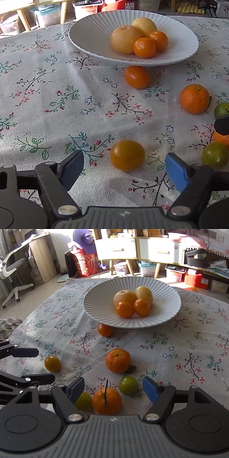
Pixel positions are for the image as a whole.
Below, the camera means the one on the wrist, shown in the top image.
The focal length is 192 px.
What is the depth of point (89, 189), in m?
0.159
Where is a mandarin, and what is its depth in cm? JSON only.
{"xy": [194, 99], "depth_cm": 21.5}
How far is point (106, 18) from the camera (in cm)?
34.7
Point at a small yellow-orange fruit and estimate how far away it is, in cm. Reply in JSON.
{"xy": [127, 155], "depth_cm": 16.4}
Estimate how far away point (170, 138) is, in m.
0.202
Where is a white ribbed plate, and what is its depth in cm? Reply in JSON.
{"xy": [84, 38], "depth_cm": 28.9}
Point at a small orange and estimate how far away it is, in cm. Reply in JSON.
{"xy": [137, 77], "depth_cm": 24.5}
